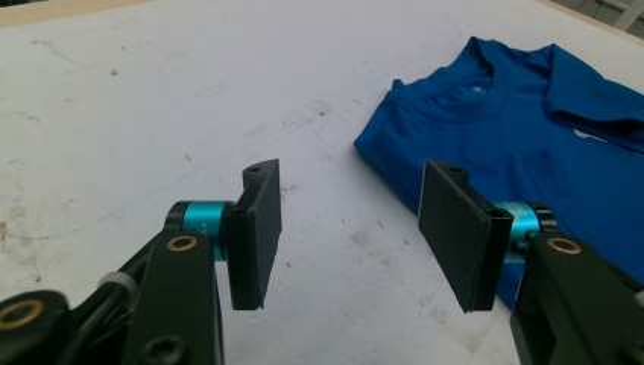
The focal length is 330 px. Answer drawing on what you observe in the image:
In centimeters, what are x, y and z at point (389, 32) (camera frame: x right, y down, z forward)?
(6.8, -15.2, 33.3)

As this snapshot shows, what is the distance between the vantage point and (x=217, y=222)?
0.08 metres

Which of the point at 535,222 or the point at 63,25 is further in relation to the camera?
the point at 63,25

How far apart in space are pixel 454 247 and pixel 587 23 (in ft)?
1.70

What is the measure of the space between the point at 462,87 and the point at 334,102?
4.52 inches

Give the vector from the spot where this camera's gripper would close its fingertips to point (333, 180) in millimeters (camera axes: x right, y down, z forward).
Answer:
(-3, -3, 86)

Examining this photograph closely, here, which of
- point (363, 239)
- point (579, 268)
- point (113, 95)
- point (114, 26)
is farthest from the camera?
point (114, 26)

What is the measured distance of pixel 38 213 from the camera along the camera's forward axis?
0.518ft

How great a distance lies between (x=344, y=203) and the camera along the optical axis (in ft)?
0.62

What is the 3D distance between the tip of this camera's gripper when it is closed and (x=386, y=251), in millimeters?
73

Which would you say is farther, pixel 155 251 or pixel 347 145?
pixel 347 145

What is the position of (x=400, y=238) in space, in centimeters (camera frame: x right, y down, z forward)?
(4.2, 3.0, 17.8)

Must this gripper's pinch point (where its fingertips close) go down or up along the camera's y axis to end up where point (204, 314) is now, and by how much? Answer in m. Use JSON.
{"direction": "down", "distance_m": 0.019}

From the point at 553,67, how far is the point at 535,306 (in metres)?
0.33

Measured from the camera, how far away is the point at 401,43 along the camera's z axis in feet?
1.05

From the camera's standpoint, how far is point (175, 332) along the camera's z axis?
0.160 ft

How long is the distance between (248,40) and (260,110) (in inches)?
3.74

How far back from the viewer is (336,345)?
13.9 cm

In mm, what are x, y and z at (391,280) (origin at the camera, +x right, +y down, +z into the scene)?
(34, 48, 161)

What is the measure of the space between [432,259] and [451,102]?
0.14 metres

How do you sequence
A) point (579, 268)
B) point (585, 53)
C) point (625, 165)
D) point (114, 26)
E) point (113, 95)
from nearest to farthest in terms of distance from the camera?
point (579, 268) → point (113, 95) → point (625, 165) → point (114, 26) → point (585, 53)

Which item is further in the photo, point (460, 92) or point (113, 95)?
point (460, 92)

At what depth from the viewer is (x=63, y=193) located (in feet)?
0.55

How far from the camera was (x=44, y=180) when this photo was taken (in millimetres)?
170

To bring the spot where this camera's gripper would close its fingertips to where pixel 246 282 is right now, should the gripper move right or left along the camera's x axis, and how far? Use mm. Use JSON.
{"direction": "left", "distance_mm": 29}

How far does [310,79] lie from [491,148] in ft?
0.47

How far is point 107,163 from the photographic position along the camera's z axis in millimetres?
182
